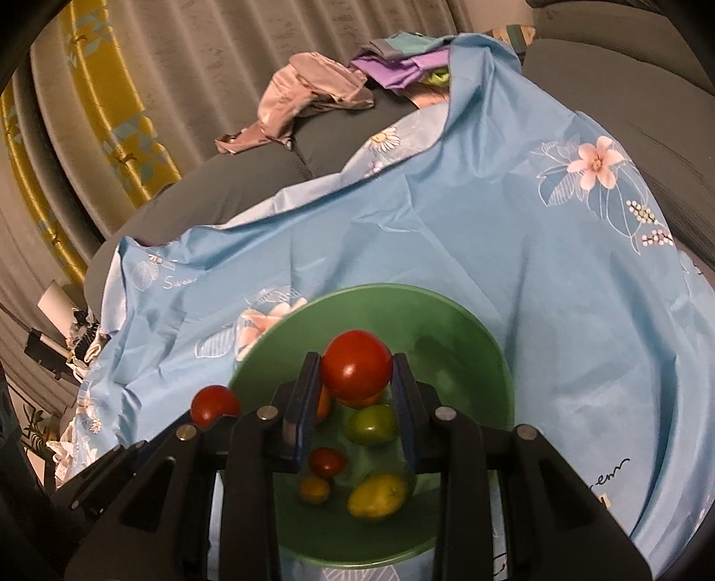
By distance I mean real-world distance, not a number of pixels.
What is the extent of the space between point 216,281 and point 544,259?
21.18 inches

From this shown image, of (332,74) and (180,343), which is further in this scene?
(332,74)

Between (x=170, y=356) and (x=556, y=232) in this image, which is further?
(x=170, y=356)

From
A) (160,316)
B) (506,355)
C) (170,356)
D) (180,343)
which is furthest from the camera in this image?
(160,316)

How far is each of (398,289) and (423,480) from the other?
0.149 meters

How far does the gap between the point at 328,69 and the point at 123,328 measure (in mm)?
716

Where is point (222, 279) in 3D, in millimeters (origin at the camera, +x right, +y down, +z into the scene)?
(-260, -23, 480)

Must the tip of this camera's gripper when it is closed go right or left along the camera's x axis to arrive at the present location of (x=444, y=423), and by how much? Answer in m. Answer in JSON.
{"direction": "right", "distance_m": 0.024}

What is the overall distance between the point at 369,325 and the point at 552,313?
18.3cm

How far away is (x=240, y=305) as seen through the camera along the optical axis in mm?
394

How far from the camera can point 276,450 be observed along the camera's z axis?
6.5cm

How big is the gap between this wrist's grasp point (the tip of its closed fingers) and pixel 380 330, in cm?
11.0

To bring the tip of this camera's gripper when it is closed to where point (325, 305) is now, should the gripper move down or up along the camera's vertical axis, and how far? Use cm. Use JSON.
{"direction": "up", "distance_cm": 2.5}

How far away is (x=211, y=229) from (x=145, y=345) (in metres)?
0.280

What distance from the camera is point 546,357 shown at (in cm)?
19.7

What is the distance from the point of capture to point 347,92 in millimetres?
430

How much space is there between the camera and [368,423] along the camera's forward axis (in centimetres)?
18.4

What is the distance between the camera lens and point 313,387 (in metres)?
0.092

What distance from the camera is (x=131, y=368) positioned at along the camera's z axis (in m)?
0.386

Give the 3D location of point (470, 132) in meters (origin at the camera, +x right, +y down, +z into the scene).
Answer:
(0.216, -0.307, 0.434)

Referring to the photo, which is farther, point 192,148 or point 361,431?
point 192,148

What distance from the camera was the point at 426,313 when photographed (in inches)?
8.02

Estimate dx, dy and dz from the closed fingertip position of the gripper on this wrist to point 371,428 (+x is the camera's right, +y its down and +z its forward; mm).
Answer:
(8, 63, 53)

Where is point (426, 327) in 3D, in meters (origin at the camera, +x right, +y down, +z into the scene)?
(0.053, 0.028, 0.210)

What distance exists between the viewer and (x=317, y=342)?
24.4 cm

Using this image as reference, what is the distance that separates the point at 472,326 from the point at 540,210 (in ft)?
0.981

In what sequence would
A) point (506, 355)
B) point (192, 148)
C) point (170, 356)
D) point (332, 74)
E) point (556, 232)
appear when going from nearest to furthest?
point (506, 355), point (556, 232), point (170, 356), point (332, 74), point (192, 148)
